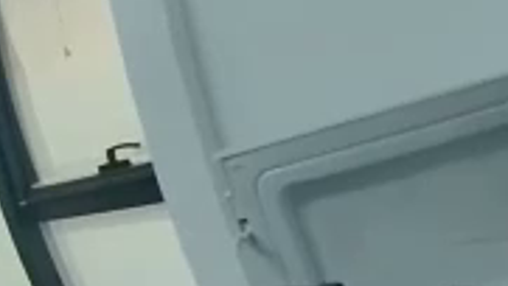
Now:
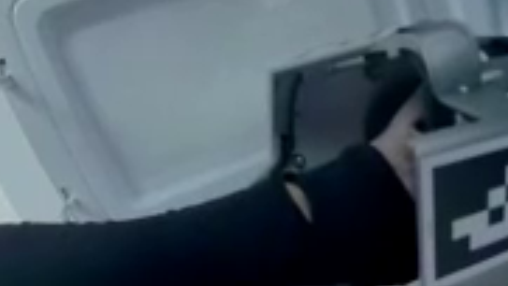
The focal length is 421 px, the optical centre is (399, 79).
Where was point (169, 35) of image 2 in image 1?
[391, 208]
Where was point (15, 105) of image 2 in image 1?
[246, 253]
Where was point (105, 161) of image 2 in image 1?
out of view
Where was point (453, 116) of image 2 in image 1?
out of view
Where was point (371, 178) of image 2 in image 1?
out of view
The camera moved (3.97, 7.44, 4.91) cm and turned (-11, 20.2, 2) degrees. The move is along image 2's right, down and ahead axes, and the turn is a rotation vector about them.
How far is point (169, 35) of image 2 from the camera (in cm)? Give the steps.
Match in image 1: (391, 208)
Lens distortion: too large to triangulate
Depth by eye ≈ 27.6 cm
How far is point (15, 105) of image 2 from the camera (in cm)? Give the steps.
Match in image 1: (246, 253)
Lens distortion: too large to triangulate
Depth by eye ≈ 23.3 cm
